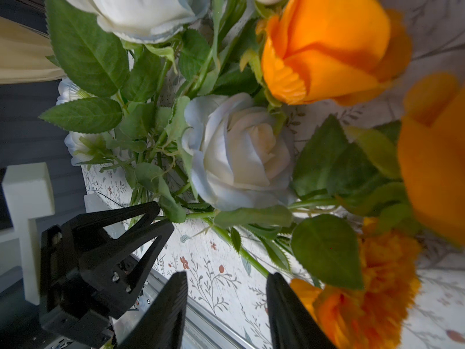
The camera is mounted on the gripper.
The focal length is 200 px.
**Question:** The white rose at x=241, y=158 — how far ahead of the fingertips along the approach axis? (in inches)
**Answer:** 1.3

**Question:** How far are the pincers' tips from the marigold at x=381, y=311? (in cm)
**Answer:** 6.5

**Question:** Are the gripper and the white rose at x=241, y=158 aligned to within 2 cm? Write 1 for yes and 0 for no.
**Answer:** 0

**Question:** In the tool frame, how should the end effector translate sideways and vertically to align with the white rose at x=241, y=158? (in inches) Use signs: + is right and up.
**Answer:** (0.2, 1.9)

